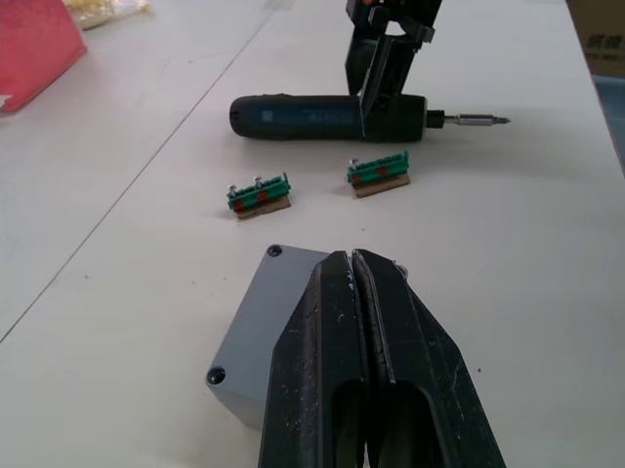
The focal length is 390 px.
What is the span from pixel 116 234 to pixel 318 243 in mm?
162

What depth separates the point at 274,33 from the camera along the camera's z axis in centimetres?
52.1

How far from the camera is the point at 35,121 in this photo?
442 mm

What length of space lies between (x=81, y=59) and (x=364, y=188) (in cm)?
49.1

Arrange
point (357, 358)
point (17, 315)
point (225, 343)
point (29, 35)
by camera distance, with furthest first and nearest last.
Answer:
point (29, 35), point (17, 315), point (225, 343), point (357, 358)

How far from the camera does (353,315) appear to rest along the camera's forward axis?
0.068 meters

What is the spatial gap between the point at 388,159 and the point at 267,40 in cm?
31.7

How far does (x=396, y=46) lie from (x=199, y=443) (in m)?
0.272

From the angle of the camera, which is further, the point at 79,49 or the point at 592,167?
the point at 79,49

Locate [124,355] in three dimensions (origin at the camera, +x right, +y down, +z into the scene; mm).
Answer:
(-114, 75, 233)

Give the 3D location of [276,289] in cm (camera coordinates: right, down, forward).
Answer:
(-1.7, 2.7, 18.1)

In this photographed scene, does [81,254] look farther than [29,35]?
No

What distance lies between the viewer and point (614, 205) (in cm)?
26.4

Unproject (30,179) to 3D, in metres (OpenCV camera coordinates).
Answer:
(-0.271, -0.051, 0.367)

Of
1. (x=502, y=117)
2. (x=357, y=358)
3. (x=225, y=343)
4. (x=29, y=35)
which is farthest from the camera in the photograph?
(x=29, y=35)

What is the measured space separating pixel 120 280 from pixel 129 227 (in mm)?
52

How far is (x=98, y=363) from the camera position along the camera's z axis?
232 millimetres

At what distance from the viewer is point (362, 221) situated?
0.278m

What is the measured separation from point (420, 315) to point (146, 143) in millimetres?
376

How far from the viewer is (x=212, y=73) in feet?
1.513

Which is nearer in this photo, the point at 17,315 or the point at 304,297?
the point at 304,297

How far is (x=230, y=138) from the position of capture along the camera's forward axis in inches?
14.38

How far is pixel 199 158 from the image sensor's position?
0.352 metres
